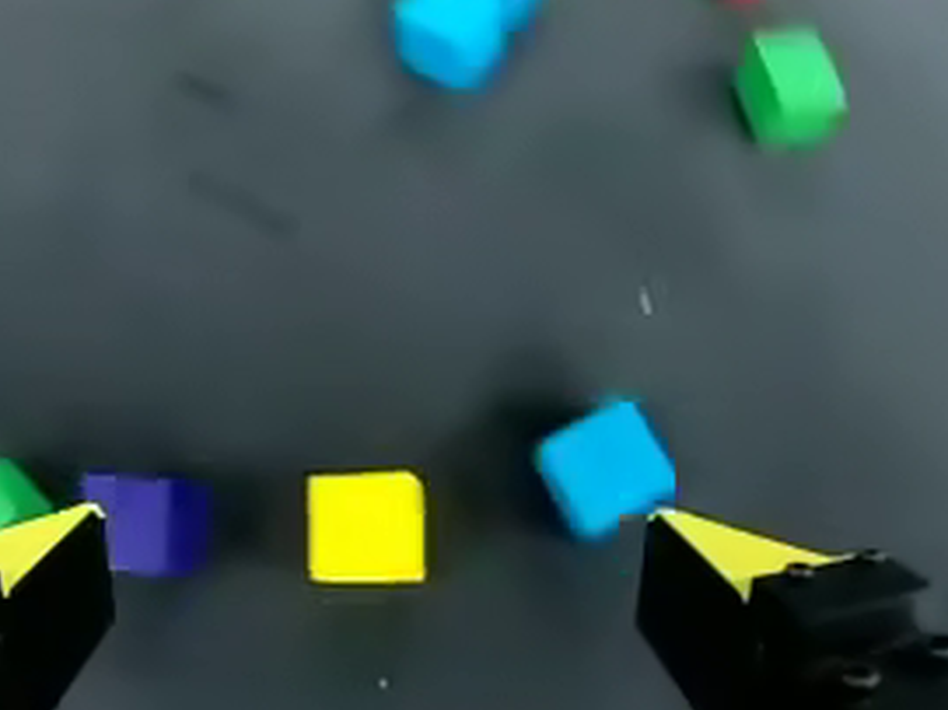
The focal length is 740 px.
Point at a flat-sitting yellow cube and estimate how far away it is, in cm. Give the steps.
Location: (365, 522)
Edges: (309, 528), (425, 528)
Span in the image = 425 - 309 = 116 px
True span: about 3.2 cm
Depth = focal length * true span / span in the image = 740 * 3.2 / 116 = 20.4 cm
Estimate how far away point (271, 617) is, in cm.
21.3
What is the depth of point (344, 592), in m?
0.214
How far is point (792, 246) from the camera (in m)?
0.239
